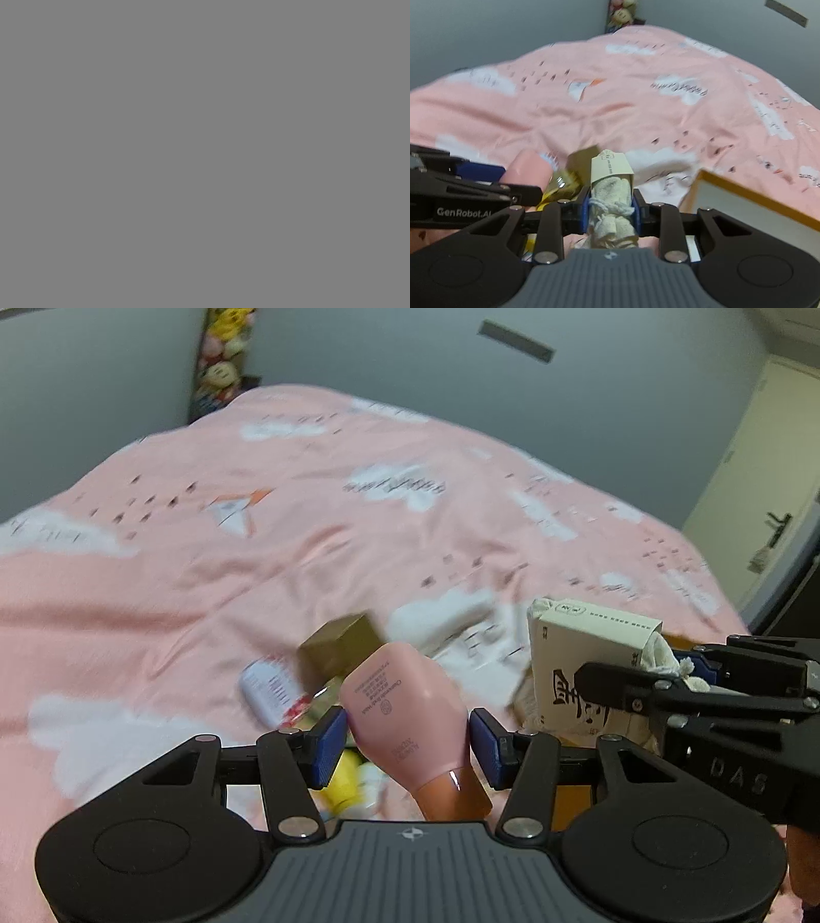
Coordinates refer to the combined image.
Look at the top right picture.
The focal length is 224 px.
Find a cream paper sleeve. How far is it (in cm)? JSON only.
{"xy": [610, 168], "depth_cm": 14.3}
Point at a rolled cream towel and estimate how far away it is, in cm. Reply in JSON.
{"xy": [612, 208], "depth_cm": 11.8}
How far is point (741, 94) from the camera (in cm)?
58.9
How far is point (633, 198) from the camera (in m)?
0.127
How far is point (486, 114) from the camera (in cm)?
37.7
